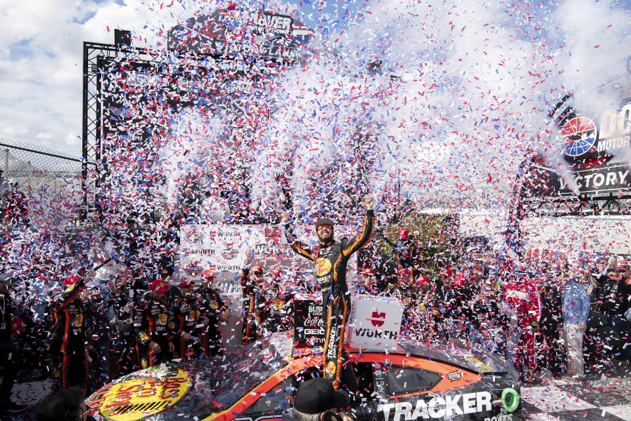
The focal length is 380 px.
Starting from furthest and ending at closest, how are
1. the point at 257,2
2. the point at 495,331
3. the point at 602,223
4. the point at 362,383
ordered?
the point at 602,223
the point at 257,2
the point at 495,331
the point at 362,383

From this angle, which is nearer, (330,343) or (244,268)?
(330,343)

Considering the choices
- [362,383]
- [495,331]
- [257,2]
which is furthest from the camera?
[257,2]

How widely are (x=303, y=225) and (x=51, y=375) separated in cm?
476

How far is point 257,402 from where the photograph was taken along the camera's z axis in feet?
10.4

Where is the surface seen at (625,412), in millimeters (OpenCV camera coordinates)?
(3981, 2588, 4840)

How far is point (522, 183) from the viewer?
31.2 feet

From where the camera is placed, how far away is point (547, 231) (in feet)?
31.6

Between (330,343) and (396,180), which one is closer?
(330,343)

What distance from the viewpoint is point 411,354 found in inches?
142

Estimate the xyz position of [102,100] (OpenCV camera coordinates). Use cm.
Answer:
(-503, -259, 891)

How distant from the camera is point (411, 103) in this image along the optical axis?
7.88 m

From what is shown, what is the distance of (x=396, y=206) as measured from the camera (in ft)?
28.0

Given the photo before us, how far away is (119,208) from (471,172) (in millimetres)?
7636

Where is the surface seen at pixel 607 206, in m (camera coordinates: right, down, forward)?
(7.86, -0.10, 10.16)

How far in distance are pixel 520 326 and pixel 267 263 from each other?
4.69 metres

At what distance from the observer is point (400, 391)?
336cm

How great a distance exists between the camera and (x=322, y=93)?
919cm

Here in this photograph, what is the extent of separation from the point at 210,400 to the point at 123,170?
6633 millimetres

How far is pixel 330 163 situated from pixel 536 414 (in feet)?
21.7

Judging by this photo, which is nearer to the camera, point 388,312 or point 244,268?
point 388,312

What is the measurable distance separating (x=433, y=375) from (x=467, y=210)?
608 centimetres

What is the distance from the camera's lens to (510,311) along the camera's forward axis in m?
6.30
